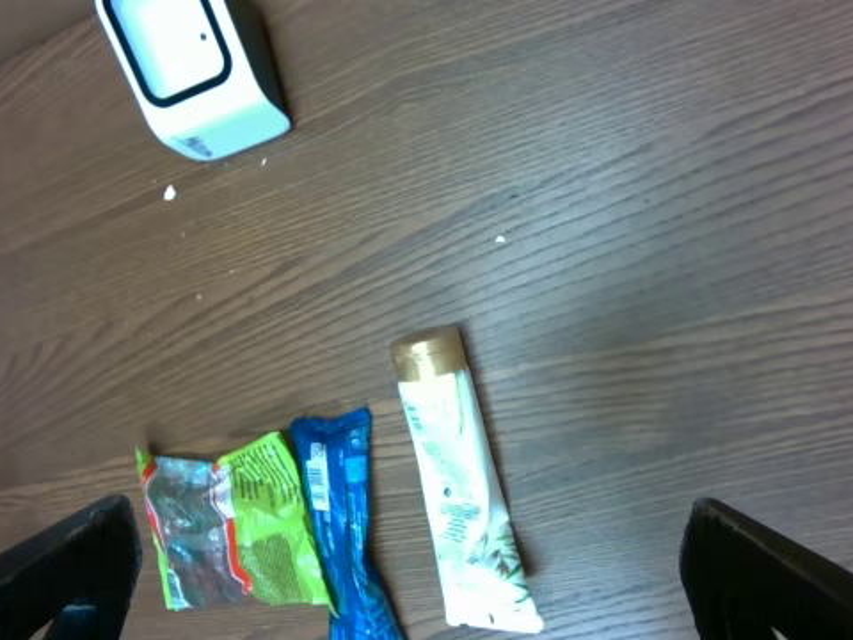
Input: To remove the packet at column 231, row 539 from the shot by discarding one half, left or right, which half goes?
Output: left
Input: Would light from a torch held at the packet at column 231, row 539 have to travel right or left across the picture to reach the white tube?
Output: right
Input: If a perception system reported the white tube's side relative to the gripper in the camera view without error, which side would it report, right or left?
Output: right
